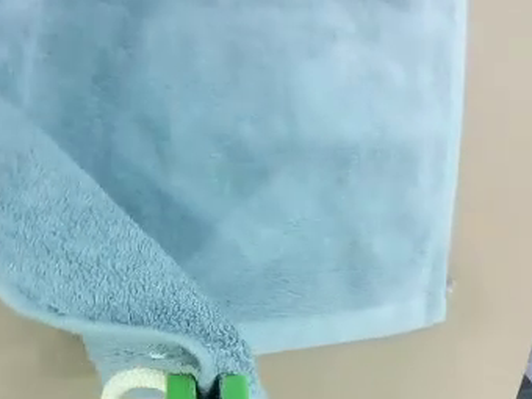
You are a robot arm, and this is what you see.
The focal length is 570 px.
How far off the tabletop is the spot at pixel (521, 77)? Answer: 0.0 cm
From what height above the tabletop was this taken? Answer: 24.9 cm
